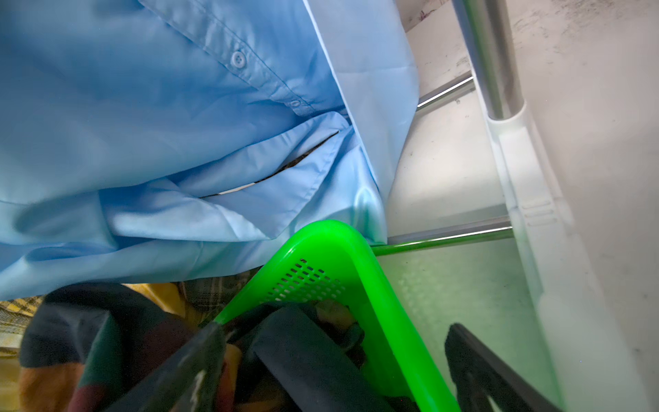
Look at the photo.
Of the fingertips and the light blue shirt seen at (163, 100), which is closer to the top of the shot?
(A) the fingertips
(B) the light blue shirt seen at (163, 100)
(B) the light blue shirt seen at (163, 100)
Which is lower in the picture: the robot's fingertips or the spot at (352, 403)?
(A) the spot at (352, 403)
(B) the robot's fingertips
(A) the spot at (352, 403)
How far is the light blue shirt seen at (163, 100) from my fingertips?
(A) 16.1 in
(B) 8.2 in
(B) 8.2 in
